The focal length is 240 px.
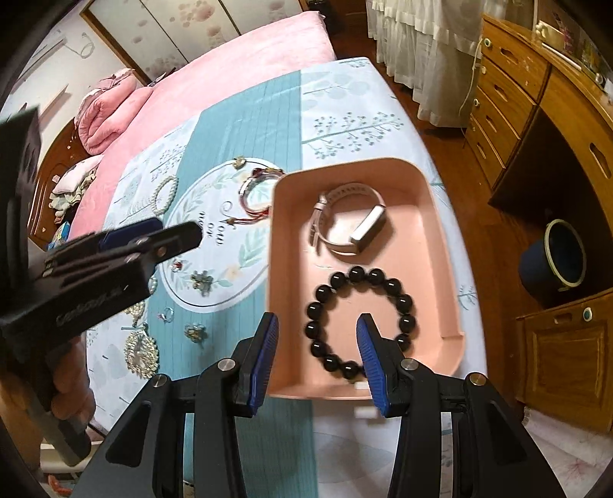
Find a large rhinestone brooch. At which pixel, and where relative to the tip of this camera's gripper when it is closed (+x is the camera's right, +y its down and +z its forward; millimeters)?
(142, 353), offset (-239, 85, 109)

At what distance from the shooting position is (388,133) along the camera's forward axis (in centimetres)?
23.6

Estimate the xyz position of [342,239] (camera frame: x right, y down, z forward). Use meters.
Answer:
(0.023, -0.022, 0.208)

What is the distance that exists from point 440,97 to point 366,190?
1003 mm

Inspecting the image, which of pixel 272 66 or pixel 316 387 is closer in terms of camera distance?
pixel 316 387

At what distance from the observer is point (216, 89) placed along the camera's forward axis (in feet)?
2.279

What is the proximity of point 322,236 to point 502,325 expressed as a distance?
34.18 inches

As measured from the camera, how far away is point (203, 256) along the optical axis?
0.250 m

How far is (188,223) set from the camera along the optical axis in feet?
0.438

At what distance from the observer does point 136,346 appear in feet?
0.781

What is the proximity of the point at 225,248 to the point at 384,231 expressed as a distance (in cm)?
16.7

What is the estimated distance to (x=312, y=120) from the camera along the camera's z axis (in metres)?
0.275

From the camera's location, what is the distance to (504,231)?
75.2 centimetres

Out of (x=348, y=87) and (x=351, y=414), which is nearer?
(x=351, y=414)

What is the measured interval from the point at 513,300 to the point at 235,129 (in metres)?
1.025

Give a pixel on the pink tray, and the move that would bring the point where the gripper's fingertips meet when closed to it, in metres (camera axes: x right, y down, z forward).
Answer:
(433, 215), offset (0.085, -0.073, 0.028)

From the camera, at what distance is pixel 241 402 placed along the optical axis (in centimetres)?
6.2

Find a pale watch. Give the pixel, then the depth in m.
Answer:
(345,226), 0.211 m

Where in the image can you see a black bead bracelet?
(399,299)

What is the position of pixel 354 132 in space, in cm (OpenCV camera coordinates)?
(4.5, -15.9, 25.0)
